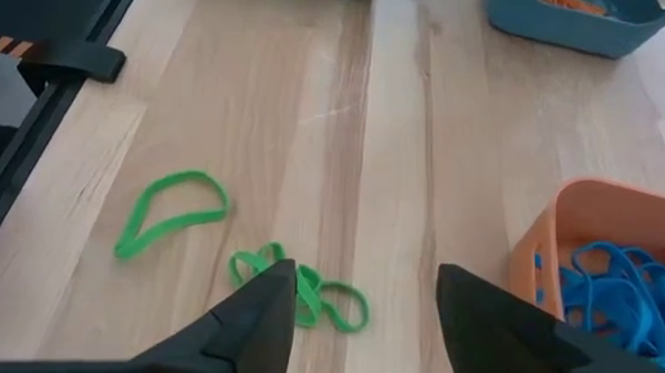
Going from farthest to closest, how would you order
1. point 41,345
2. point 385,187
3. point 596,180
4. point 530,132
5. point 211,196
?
point 530,132 → point 385,187 → point 211,196 → point 596,180 → point 41,345

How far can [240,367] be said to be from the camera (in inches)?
2.23

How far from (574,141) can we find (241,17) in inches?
10.40

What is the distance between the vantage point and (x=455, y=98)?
309mm

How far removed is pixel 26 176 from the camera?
22.4 cm

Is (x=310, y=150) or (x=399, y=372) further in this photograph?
(x=310, y=150)

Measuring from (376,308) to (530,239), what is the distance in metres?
0.086

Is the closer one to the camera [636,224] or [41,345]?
[41,345]

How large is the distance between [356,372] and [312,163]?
0.404 feet

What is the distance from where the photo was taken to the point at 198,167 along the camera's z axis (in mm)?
243

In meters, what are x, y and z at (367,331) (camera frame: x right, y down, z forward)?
(0.018, 0.073, 0.207)

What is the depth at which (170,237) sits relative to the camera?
0.218m

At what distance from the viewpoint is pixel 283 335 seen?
8.3 cm

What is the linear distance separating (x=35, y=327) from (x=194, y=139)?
0.417ft

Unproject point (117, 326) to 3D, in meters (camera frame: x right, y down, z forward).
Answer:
(-0.101, 0.066, 0.190)

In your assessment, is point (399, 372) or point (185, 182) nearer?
point (399, 372)

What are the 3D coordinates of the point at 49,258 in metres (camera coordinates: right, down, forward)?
(-0.140, 0.036, 0.202)

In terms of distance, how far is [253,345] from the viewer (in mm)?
63

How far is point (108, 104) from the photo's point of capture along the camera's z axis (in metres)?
0.257

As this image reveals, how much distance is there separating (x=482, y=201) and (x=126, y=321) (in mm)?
211

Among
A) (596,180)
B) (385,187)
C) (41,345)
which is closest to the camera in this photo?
(41,345)

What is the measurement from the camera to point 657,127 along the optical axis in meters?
0.329

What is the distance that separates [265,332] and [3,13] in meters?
1.739
